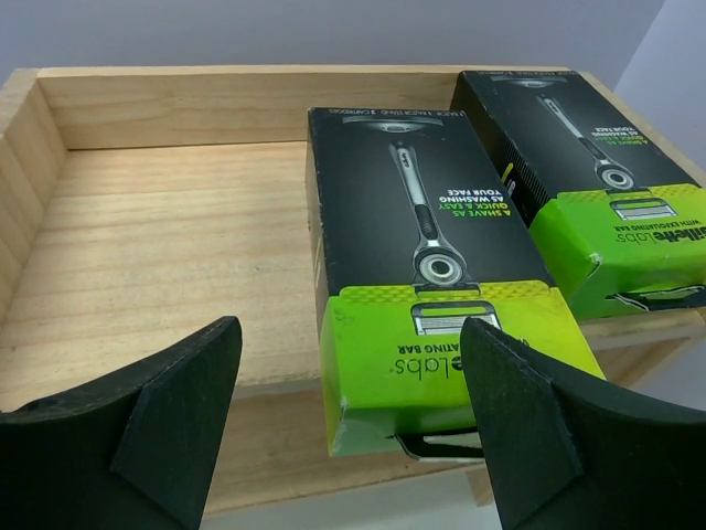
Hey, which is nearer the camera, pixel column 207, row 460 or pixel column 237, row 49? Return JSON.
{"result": "pixel column 207, row 460"}
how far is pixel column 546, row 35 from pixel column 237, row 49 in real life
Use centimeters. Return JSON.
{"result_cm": 26.2}
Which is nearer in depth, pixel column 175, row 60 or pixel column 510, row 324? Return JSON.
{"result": "pixel column 510, row 324"}
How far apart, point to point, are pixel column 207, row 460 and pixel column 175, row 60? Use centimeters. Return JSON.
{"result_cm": 30.1}
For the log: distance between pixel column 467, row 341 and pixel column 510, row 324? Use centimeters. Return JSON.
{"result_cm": 4.1}
